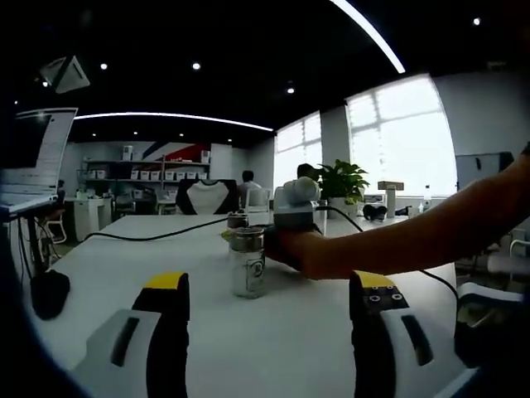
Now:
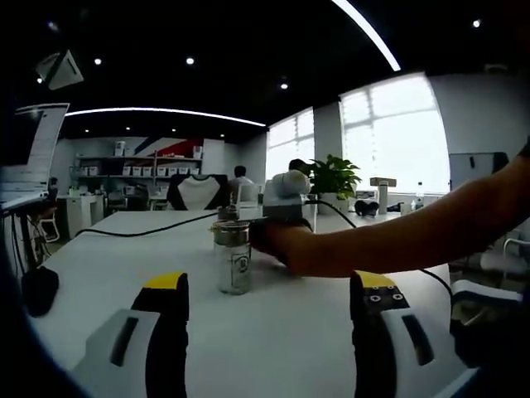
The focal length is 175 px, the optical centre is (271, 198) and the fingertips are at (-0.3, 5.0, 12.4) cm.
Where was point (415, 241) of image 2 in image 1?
[423, 245]
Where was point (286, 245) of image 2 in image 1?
[299, 251]
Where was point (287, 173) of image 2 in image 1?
[298, 180]
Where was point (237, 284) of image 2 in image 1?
[252, 288]
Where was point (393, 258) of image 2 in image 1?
[399, 260]
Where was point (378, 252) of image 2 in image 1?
[387, 256]
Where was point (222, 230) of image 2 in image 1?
[237, 237]
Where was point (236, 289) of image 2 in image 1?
[251, 293]
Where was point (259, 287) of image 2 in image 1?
[273, 291]
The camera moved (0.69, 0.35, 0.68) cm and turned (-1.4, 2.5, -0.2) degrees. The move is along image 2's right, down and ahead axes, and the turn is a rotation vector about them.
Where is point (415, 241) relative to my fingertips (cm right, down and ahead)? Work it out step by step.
Match in image 1: (423, 245)
Lens distortion: too large to triangulate
Depth by eye ≈ 13.6 cm
Right of the camera ≈ 15.7 cm
Down from the camera ≈ 4.7 cm
Offset = (right, down, depth) − fingertips = (15.7, 4.7, 13.6) − (-0.3, 5.0, 12.4) = (16.0, -0.3, 1.2) cm
If I closed now, would that point be between the fingertips? no
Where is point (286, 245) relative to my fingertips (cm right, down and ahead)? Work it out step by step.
Match in image 1: (299, 251)
Lens distortion: small
Without the rotation = (299, 251) rotated by (1.4, -2.5, 0.2) degrees = (291, 246)
Parallax in x = 291 − 286 = 5 px, too small to triangulate
Depth by eye ≈ 23.0 cm
Right of the camera ≈ 2.2 cm
Down from the camera ≈ 6.4 cm
Offset = (right, down, depth) − fingertips = (2.2, 6.4, 23.0) − (-0.3, 5.0, 12.4) = (2.5, 1.4, 10.6) cm
If I closed now, would that point be between the fingertips? no
